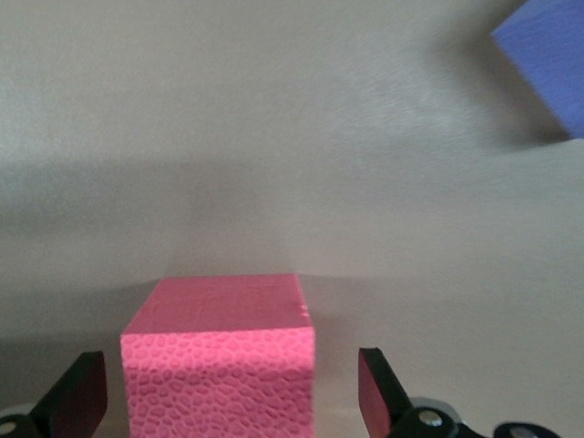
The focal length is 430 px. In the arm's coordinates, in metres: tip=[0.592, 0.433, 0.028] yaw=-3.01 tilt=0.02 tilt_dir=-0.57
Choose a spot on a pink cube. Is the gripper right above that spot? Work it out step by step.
Pink cube: at (218, 372)
Going straight down, the gripper lands at: (232, 357)
Error right in the image ≈ -0.002 m
Error up in the image ≈ 0.011 m, ignoring height (the point only appears below the landing spot because of the viewpoint)
Image right, in the arm's axes = (cos(yaw), sin(yaw)) = (cos(-3.01), sin(-3.01)) = (-0.991, -0.131)
Image up, in the arm's axes = (-sin(yaw), cos(yaw)) = (0.131, -0.991)
Move = error right × image right + error up × image up = -0.002 × (-0.991, -0.131) + 0.011 × (0.131, -0.991) = (0.003, -0.011) m
Goal = tip + move = (0.592, 0.433) + (0.003, -0.011) = (0.595, 0.422) m
Length of the move = √(0.003² + (-0.011)²) = 0.011 m
Lined up (within 0.02 m)? 0.011 < 0.02, so yes
